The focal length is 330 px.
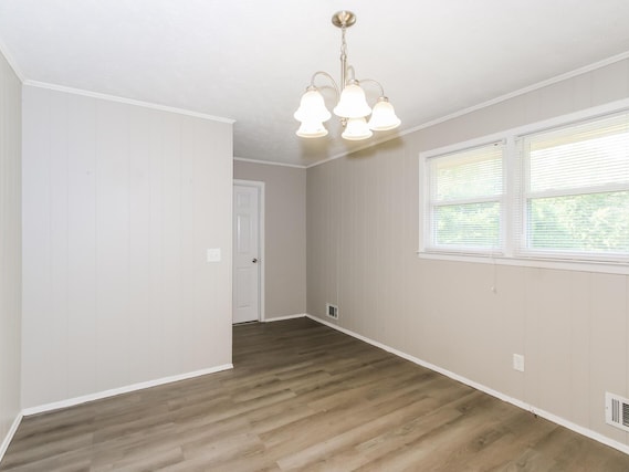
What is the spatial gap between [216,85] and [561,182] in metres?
2.68

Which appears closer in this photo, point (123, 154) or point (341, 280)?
point (123, 154)

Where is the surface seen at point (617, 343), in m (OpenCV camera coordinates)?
(1.96, 0.69, 2.04)

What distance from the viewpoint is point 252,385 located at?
9.74 feet

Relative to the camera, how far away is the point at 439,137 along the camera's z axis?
10.4ft

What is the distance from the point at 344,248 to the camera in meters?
4.53

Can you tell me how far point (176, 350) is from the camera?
3066 millimetres

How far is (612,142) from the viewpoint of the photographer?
2.07 meters

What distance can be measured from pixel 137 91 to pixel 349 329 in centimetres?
357

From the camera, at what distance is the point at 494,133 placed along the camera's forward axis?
8.88 feet

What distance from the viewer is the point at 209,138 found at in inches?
126

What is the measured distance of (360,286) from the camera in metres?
4.24

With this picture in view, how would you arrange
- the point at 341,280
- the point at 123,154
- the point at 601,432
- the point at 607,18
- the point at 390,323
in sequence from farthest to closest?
the point at 341,280, the point at 390,323, the point at 123,154, the point at 601,432, the point at 607,18

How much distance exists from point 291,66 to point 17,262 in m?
2.35

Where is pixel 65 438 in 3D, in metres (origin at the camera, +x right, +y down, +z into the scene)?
(-1.65, 1.34, 2.22)

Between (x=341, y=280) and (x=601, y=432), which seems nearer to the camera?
(x=601, y=432)

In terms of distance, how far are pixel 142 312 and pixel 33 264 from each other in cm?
85

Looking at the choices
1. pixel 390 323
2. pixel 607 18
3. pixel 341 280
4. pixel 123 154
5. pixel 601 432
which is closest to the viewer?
pixel 607 18

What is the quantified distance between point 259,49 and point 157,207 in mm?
1690

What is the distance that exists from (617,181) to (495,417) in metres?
1.84

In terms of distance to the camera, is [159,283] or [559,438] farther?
[159,283]

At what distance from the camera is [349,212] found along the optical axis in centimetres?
440

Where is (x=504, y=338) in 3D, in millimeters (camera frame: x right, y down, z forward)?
(1579, 852, 2645)
